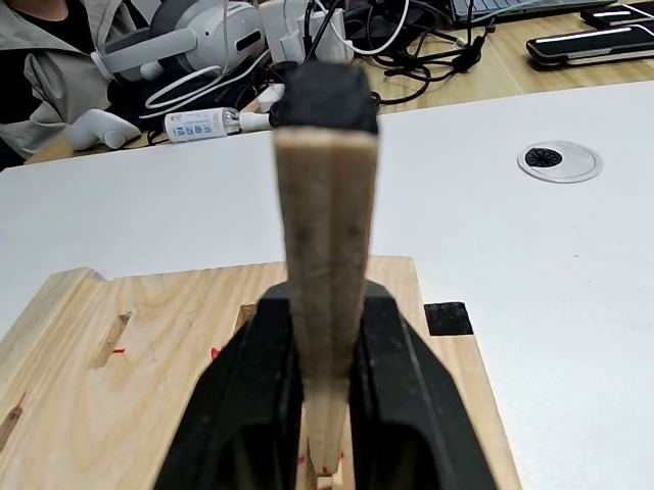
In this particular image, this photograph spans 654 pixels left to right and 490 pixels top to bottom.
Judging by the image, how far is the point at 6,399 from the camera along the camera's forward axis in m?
0.179

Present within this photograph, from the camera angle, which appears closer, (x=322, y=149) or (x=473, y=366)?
(x=322, y=149)

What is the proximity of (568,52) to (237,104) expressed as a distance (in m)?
0.428

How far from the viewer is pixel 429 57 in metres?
0.440

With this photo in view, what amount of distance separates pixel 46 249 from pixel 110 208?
0.237 ft

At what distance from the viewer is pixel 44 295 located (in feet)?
0.774

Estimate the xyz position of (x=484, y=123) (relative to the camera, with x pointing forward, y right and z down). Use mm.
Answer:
(310, 158, -140)

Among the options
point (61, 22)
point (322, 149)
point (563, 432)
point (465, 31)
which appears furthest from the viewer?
point (61, 22)

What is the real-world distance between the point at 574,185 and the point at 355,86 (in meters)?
0.263

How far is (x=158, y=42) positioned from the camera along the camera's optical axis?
452 millimetres

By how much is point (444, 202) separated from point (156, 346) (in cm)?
22.5

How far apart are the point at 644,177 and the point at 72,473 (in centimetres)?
39.4

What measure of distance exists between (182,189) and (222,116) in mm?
121

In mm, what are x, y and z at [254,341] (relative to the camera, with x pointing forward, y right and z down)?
(65, -15, 16)

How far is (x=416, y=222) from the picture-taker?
23.9 cm

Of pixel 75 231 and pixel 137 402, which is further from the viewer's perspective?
pixel 75 231

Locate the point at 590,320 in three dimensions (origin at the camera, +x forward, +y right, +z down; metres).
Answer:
(0.166, 0.141, 0.030)

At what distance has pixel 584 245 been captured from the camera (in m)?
0.196

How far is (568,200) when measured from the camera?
0.732 feet

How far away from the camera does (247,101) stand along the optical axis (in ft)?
1.560

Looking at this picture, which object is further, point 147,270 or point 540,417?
point 147,270

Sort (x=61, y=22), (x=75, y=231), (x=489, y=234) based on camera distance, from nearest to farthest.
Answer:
(x=489, y=234)
(x=75, y=231)
(x=61, y=22)

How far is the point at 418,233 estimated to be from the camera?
0.232 m
